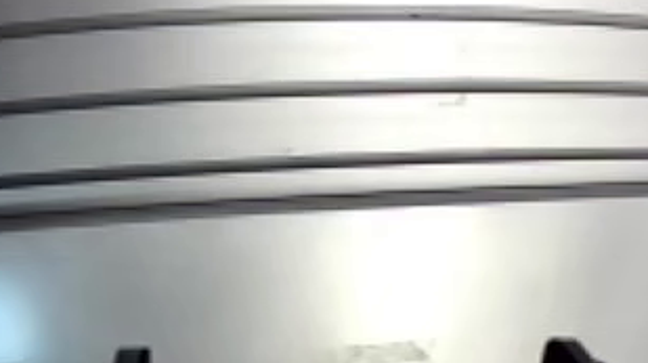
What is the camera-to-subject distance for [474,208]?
1.846ft

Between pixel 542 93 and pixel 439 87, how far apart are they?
0.078 meters

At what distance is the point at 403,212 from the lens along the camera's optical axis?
0.553m

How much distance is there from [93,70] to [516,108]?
0.287 m

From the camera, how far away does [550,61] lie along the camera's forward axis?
548 mm

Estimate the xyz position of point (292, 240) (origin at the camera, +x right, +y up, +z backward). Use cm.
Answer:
(-2.1, -4.0, -54.4)

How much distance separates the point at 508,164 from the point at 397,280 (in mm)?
115

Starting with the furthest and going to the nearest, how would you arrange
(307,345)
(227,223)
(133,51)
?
1. (307,345)
2. (227,223)
3. (133,51)

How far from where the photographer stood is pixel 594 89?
565 millimetres

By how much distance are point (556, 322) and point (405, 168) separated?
7.16 inches

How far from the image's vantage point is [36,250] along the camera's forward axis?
0.509 meters

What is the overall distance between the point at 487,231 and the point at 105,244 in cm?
26.7

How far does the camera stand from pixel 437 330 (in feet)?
1.942

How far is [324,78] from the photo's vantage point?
1.707 feet

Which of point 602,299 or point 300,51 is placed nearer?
point 300,51

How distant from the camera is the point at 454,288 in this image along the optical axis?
0.582 metres

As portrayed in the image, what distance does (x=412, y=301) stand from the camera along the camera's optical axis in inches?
22.78

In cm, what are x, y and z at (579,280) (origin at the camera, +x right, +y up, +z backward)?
(20.0, -7.2, -60.1)

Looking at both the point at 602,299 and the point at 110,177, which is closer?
the point at 110,177

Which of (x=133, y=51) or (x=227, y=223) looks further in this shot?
(x=227, y=223)

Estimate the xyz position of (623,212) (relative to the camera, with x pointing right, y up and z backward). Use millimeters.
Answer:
(231, -20, -588)

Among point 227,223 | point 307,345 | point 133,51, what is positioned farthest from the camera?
point 307,345

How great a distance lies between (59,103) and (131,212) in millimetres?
86
